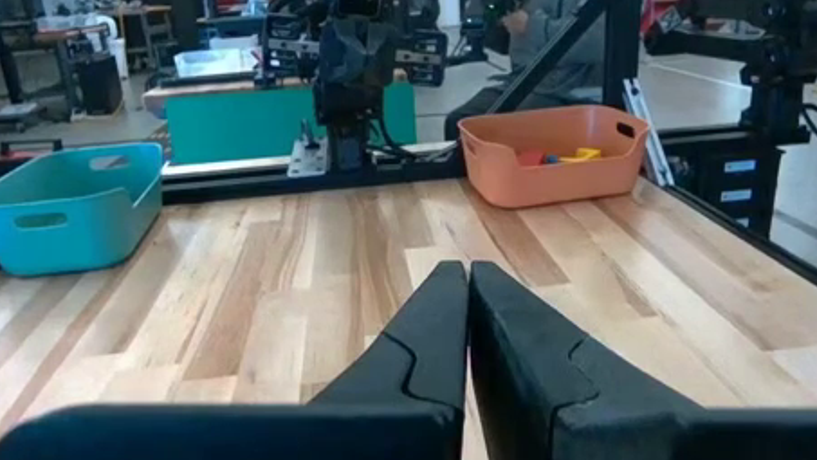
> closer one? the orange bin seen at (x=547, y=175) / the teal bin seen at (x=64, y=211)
The teal bin.
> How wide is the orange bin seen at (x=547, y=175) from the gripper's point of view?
200 mm.
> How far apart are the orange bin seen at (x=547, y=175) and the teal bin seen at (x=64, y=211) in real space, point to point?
481 mm.
